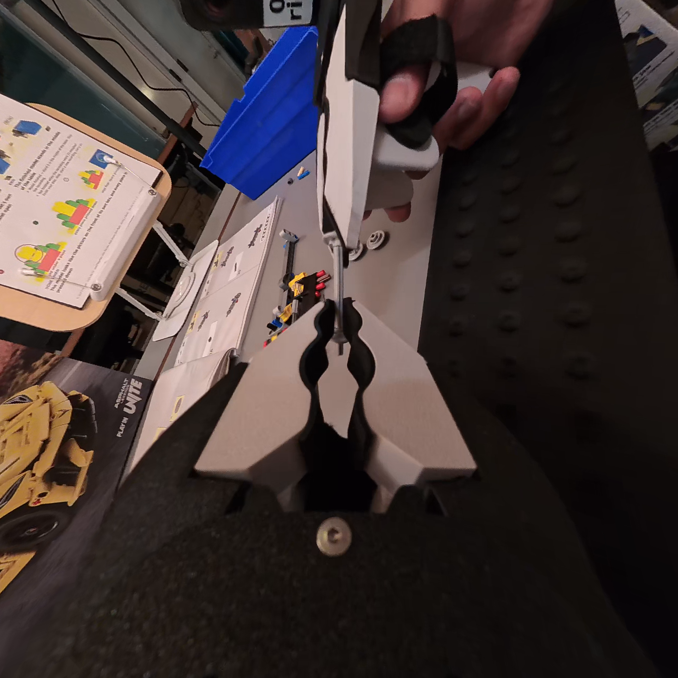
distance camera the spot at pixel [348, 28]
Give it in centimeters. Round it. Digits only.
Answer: 11
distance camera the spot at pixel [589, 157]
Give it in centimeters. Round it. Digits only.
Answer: 14
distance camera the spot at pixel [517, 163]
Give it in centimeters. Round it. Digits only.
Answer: 16
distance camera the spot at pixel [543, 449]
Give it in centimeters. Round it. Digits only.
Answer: 10
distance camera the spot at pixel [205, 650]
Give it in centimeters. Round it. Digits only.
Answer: 4
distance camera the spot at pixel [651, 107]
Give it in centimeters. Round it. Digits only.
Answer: 40
